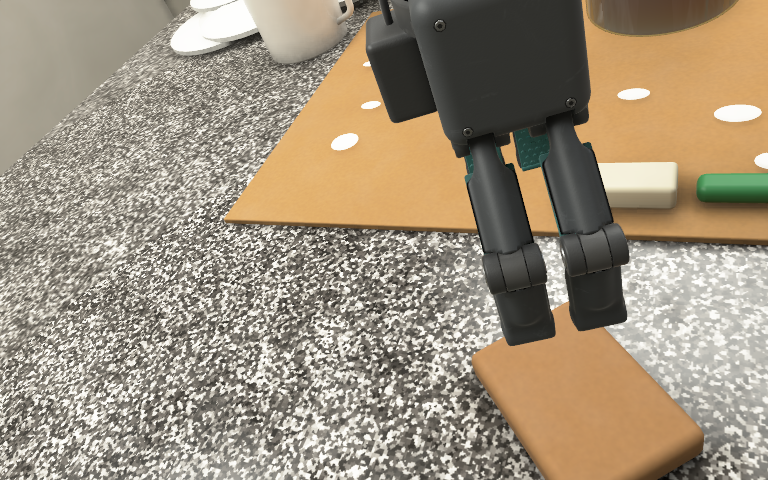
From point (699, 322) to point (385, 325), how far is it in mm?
258

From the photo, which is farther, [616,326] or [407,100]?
[616,326]

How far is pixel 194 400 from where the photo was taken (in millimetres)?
555

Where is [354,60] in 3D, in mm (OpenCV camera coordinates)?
(-46, -283, 933)

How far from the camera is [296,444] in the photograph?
48.7 centimetres

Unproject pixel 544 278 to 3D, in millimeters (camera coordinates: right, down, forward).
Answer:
(60, 14, 221)

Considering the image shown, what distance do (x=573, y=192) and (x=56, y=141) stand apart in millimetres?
1129

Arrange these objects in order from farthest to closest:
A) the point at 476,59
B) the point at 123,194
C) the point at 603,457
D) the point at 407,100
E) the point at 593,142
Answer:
the point at 123,194 > the point at 593,142 > the point at 603,457 > the point at 407,100 > the point at 476,59

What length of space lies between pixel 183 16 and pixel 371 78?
75.4 centimetres

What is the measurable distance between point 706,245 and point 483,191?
0.36 m

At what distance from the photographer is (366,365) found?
0.52m

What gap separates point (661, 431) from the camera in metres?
0.38

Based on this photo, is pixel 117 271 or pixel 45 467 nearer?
pixel 45 467

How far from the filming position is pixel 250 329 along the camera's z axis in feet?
1.96

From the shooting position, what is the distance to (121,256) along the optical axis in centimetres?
76.4

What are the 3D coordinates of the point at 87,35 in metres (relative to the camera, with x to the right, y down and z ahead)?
(-1.045, -0.721, 2.087)

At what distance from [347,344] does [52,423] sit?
31.4cm

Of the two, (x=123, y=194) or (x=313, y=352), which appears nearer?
(x=313, y=352)

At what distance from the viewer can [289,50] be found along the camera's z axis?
39.04 inches

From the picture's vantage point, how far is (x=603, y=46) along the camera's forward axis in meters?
0.74

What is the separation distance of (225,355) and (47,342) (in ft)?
0.84

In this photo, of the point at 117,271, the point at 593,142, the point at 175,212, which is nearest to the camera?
the point at 593,142

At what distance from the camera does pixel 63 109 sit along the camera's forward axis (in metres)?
2.02
